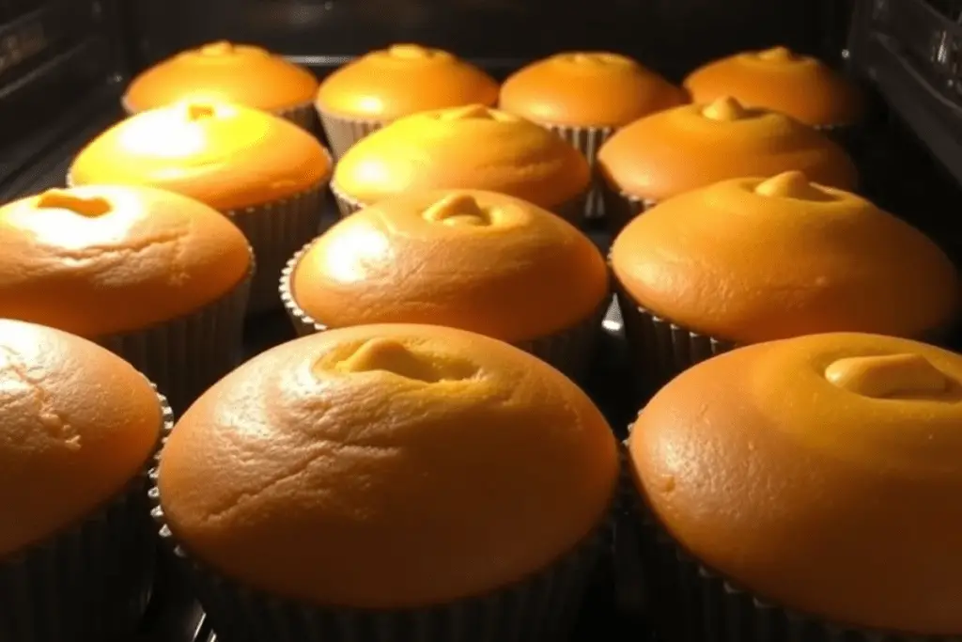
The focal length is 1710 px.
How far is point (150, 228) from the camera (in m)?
0.373
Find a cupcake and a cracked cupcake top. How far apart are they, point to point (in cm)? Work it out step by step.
Cupcake: pixel (457, 274), depth ≈ 35.8 cm
Cracked cupcake top: pixel (386, 468), depth ≈ 28.8 cm
Gap across the image ≈ 3.6 cm
Depth gap = 35.8 − 28.8 = 7.0 cm
Distance = √(gap across the image² + depth gap²) = √(3.6² + 7.0²) = 7.9 cm
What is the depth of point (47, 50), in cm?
47.6
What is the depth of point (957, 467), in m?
0.288
